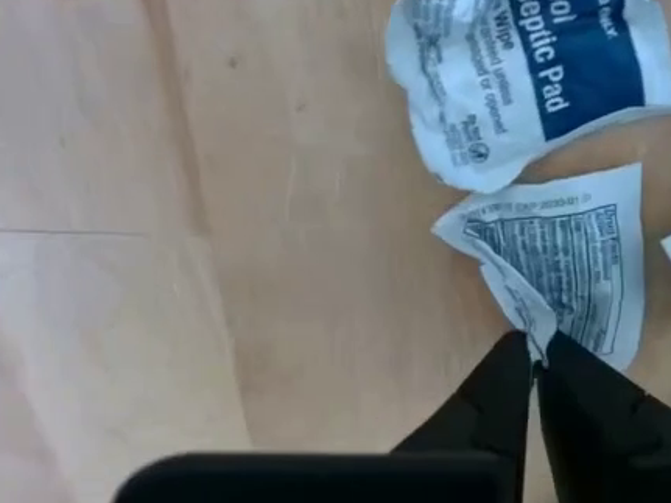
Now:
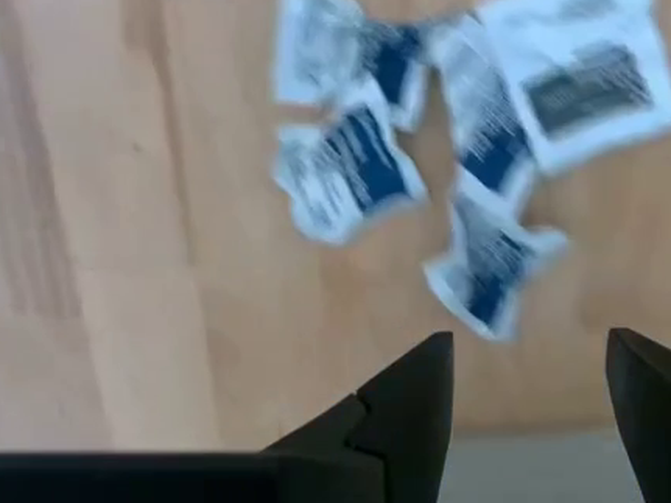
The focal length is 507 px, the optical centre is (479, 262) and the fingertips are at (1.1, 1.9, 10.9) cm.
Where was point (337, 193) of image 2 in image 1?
[505, 92]
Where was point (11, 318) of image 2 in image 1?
out of view
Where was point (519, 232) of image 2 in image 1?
out of view
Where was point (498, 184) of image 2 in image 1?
out of view
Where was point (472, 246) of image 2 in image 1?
out of view
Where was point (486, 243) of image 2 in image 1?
out of view
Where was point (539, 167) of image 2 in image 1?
out of view
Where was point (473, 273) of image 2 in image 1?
out of view
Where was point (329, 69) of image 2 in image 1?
out of view
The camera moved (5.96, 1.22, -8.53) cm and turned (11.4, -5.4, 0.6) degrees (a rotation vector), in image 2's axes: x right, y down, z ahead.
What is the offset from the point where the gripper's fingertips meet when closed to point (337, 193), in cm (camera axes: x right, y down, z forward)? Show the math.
In image 1: (505, 92)
Lens distortion: small
With the camera's turn undone = (505, 92) rotated by (-11.4, 5.4, -0.6) degrees = (550, 197)
Parallax in x = 550 - 337 = 213 px
Pixels from centre = 550 - 479 = 71 px
Depth = (focal length * move right - pixels from centre * move ahead) / parallax = (507 * 5.96 - 71 * (-8.53)) / 213 = (3021.72 - (-605.63)) / 213 = 3627.35 / 213 = 17.0 cm
Right of the camera = (x - centre x) * depth / focal length = (337 - 479) * 17.0 / 507 = -4.8 cm
Down from the camera = (y - centre y) * depth / focal length = (193 - 262) * 17.0 / 507 = -2.3 cm
From the fingertips = (right, down, depth) - fingertips = (-4.8, -2.3, 17.0) - (1.1, 1.9, 10.9) = (-5.9, -4.2, 6.1) cm
Would the fingertips close on that exact spot? no
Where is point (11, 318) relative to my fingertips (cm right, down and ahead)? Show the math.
In image 1: out of view, so can't triangulate
Depth: about 19.0 cm
Right of the camera: about -17.8 cm
Down from the camera: about 2.1 cm
From the fingertips = (right, down, depth) - fingertips = (-17.8, 2.1, 19.0) - (1.1, 1.9, 10.9) = (-18.9, 0.2, 8.1) cm
Would the fingertips close on that exact spot? no
